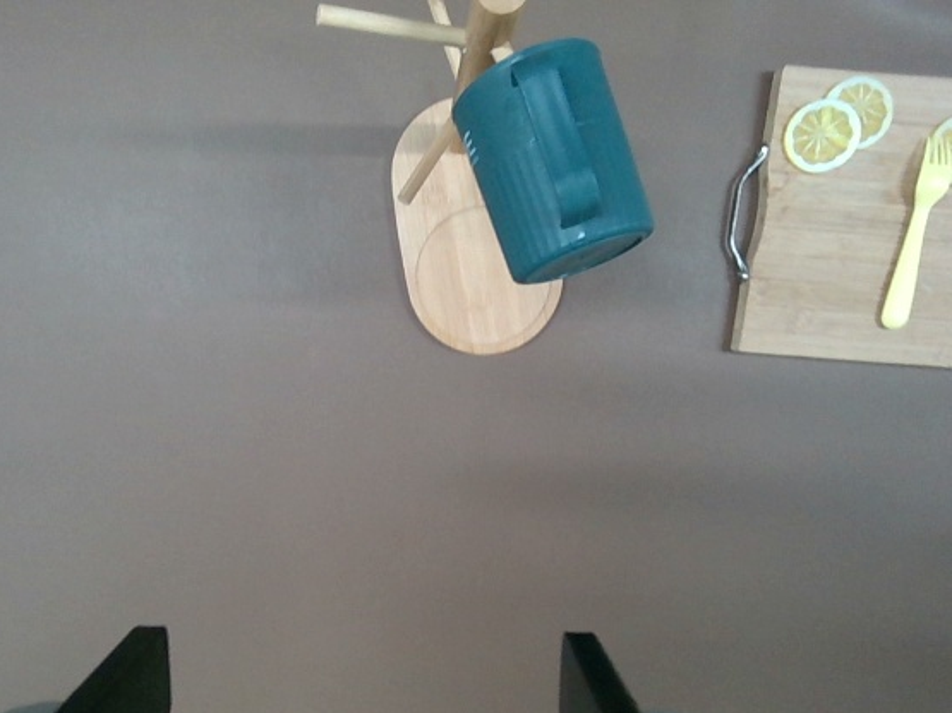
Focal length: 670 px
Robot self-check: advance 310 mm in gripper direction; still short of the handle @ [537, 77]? no
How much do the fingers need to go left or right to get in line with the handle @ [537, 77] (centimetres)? 6.8 cm right
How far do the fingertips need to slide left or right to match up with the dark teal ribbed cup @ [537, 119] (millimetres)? 68 mm right
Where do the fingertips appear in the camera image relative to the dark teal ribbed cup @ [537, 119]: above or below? below
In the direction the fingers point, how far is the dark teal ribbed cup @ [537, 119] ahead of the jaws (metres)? about 0.152 m
